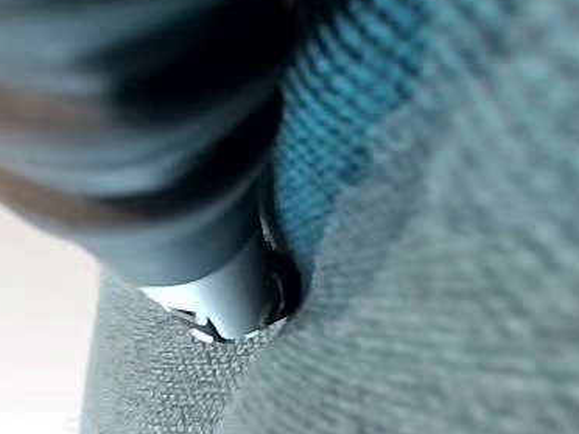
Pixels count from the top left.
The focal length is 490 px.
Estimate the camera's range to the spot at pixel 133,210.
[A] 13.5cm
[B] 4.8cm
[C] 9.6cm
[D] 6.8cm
[D] 6.8cm
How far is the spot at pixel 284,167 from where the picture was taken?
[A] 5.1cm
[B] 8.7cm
[B] 8.7cm
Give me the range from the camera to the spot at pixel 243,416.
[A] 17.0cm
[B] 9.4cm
[B] 9.4cm
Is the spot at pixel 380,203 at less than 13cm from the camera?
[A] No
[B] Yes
[B] Yes
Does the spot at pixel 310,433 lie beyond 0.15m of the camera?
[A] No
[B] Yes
[A] No
